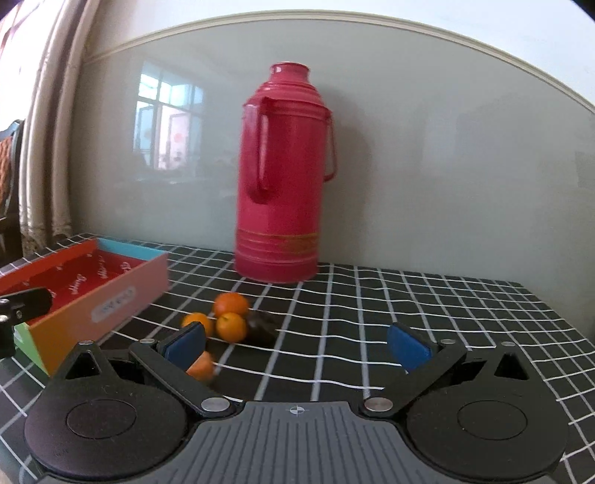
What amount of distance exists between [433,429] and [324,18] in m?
0.674

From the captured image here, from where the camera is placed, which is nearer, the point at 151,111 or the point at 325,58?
the point at 325,58

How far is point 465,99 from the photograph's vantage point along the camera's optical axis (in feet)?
1.453

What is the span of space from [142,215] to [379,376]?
63.1 cm

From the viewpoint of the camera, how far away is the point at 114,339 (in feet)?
0.819

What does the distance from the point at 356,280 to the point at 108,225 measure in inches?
25.92

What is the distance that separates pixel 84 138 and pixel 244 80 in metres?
0.517

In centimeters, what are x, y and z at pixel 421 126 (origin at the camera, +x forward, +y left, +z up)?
(47.8, -24.7, 26.3)

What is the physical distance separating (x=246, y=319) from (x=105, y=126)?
68.8 cm

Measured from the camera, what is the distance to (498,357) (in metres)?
0.067

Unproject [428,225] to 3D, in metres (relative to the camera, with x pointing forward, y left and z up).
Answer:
(0.528, -0.269, 0.066)

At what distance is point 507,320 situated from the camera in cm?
35.2

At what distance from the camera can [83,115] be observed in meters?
0.556

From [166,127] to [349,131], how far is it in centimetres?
41.4

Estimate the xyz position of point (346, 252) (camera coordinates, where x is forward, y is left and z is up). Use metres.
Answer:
(0.565, -0.098, 0.010)

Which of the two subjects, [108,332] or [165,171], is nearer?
[108,332]

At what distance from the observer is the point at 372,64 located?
17.89 inches

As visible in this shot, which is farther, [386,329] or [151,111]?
[151,111]

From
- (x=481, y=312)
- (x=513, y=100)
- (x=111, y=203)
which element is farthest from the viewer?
(x=111, y=203)

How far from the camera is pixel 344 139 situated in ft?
1.663

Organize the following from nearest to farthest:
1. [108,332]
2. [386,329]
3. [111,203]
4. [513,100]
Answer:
[108,332] < [386,329] < [513,100] < [111,203]

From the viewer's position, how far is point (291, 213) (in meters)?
0.419

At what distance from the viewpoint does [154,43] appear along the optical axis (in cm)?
48.4
